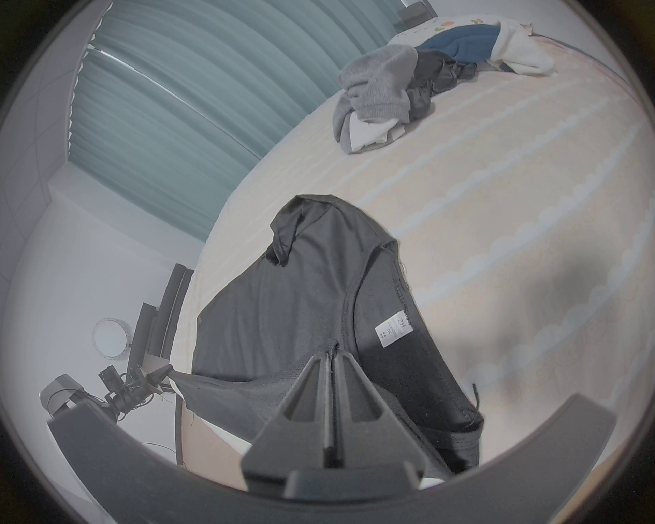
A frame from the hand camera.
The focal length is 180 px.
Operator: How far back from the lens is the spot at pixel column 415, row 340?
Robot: roughly 5.0 inches
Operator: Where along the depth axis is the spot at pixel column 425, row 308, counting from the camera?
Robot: roughly 5.3 inches
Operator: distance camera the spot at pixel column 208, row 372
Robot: roughly 12.4 inches
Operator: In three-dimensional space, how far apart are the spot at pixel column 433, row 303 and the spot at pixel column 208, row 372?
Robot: roughly 18.1 inches
